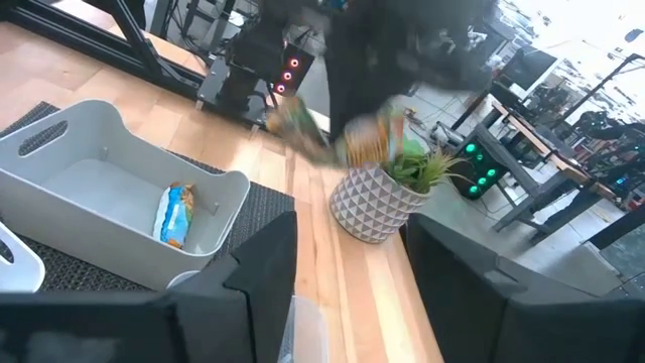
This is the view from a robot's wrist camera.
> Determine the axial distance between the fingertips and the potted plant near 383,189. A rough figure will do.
358 mm.
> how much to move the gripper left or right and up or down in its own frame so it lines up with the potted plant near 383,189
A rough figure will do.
Right by 80 mm, then down by 128 mm.
